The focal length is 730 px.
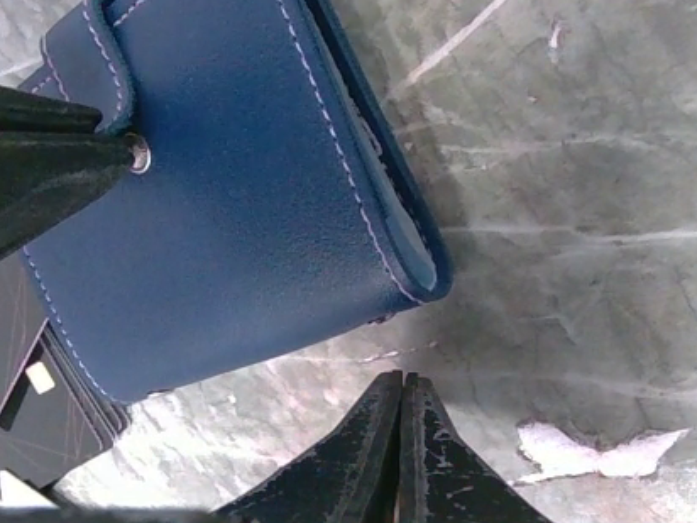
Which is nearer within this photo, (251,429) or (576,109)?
(576,109)

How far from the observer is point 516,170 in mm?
127

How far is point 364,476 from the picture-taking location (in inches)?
3.57

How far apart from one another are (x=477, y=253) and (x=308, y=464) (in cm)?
5.8

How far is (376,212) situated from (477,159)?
0.021 metres

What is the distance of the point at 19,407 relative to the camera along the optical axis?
0.242 m

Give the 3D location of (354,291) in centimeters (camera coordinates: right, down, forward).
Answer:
(0.1, 0.6, 13.2)

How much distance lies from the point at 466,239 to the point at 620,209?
0.098ft

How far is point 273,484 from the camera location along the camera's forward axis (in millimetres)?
90

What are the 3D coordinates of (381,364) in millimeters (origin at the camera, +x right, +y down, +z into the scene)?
(7, 22, 158)

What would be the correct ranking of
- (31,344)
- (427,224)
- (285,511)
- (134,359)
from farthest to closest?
(31,344) > (134,359) > (427,224) > (285,511)

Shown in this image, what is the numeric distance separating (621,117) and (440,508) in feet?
0.229

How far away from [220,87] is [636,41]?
72 mm

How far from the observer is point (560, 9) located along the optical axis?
0.114 meters

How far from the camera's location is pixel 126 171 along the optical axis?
0.148 m

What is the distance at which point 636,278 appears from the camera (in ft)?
0.394

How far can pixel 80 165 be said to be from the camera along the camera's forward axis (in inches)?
5.20

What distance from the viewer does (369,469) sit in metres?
0.092

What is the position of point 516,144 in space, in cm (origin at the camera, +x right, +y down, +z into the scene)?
(2.9, -2.0, 12.5)

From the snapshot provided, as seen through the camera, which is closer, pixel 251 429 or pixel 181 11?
pixel 181 11

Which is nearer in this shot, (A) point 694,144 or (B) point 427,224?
(A) point 694,144

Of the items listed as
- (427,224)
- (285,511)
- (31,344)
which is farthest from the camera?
(31,344)

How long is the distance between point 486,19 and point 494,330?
2.22 inches
